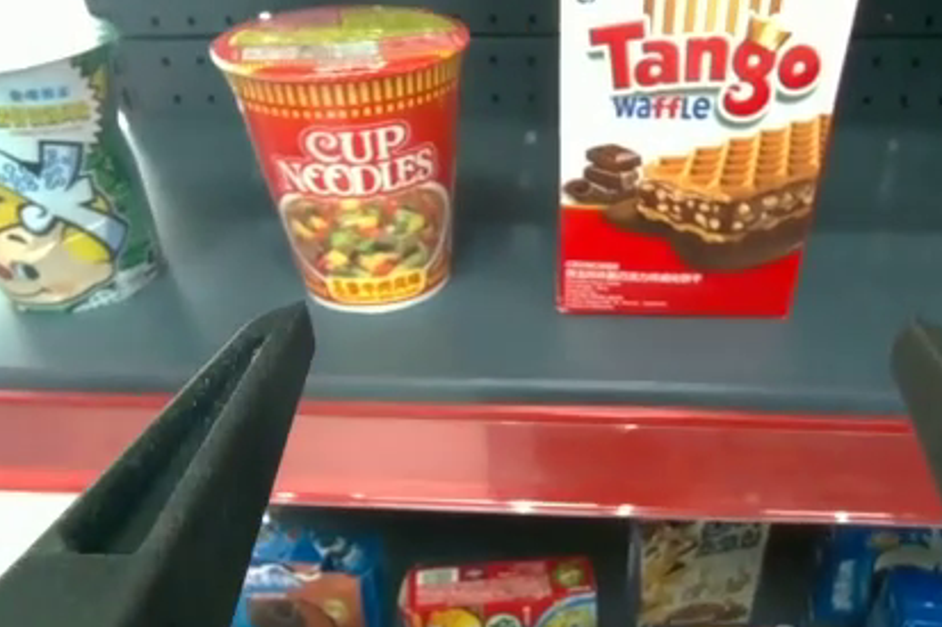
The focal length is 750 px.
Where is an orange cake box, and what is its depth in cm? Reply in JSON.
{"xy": [500, 616], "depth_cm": 59.1}
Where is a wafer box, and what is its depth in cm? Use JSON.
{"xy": [703, 42], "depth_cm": 24.7}
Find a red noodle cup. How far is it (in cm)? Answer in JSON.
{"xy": [343, 74], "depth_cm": 24.7}
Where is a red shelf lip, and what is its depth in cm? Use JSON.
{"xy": [612, 461], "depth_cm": 27.3}
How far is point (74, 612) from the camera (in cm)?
7.0
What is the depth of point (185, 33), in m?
0.486
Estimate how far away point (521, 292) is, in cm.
32.6
